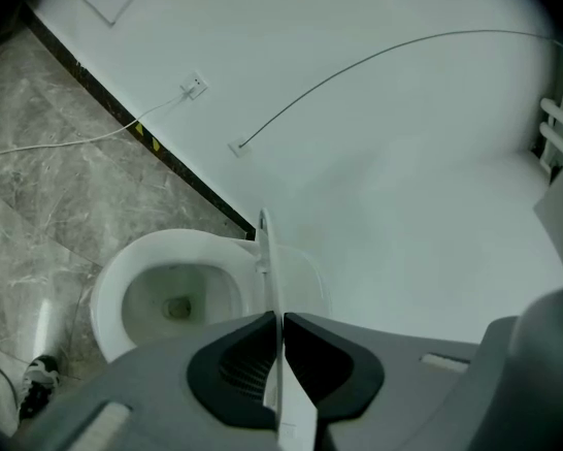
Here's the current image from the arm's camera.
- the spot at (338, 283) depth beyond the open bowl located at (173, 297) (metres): 0.317
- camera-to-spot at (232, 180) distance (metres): 0.890
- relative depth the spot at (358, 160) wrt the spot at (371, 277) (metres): 0.112
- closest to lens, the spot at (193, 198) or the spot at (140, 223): spot at (140, 223)
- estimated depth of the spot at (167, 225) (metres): 0.675
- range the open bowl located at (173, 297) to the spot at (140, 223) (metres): 0.381
